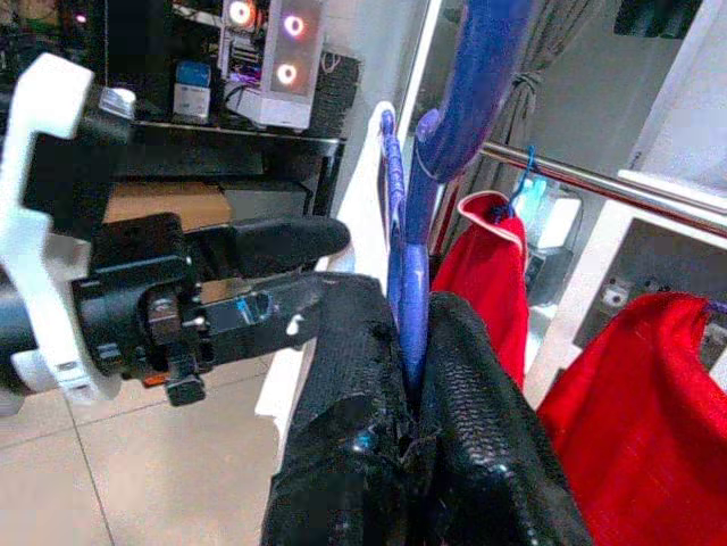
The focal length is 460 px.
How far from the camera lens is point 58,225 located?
132 mm

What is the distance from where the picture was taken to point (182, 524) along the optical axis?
917 millimetres

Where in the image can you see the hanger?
(399,243)

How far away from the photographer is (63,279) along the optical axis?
0.143m

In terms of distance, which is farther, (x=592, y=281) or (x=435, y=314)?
(x=592, y=281)

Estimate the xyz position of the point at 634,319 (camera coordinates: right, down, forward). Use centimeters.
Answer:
(33.0, 5.8, 55.5)

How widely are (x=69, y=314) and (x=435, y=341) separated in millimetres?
124

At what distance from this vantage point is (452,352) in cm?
7.1

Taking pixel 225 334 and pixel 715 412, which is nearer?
pixel 225 334

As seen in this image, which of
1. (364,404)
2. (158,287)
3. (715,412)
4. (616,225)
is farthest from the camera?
(616,225)

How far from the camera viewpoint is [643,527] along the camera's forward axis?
480 millimetres

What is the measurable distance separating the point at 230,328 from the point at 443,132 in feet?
0.398

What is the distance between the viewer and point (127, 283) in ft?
0.509

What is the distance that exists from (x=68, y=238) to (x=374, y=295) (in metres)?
0.108

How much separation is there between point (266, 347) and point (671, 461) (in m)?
0.481

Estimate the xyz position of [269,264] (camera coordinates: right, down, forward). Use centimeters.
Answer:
(-4.1, -0.3, 20.8)

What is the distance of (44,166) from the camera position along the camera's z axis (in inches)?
4.88

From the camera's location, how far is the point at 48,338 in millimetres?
142
